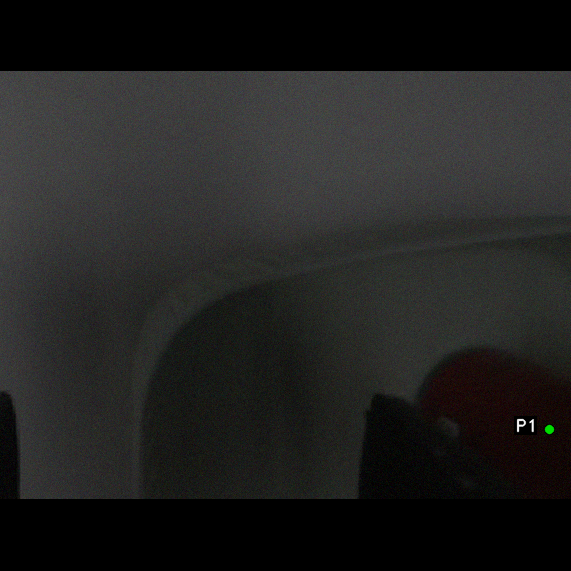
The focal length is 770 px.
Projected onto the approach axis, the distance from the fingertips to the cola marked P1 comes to 9.4 cm.
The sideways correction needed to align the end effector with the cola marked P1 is 10.8 cm right.
